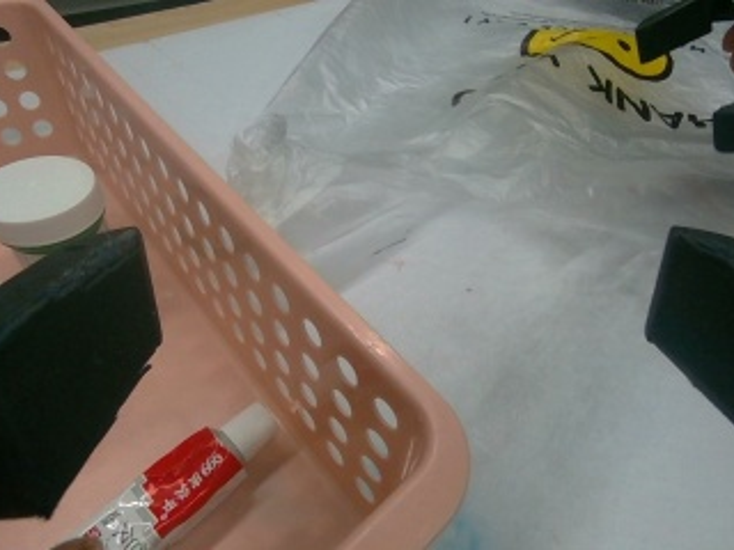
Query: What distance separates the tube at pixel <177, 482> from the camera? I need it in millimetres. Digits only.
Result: 154
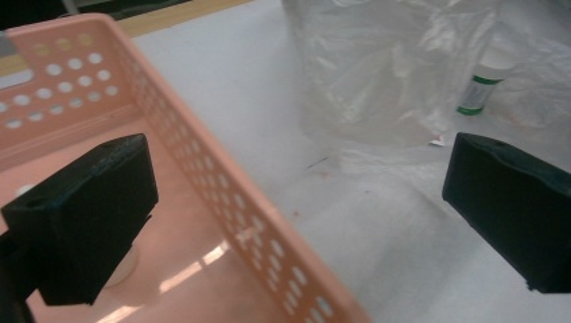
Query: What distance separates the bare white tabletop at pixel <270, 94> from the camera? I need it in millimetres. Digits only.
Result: 299
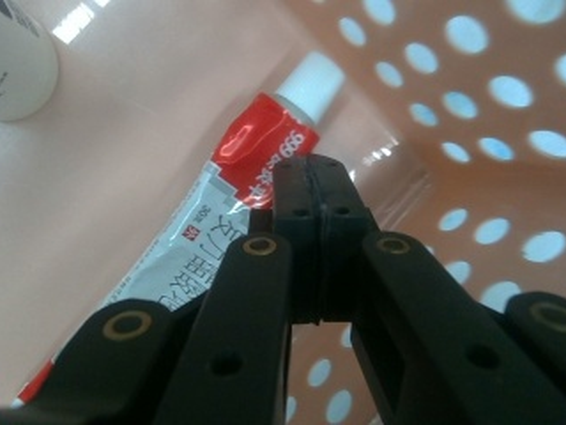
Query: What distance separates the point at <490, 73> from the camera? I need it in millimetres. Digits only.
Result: 77
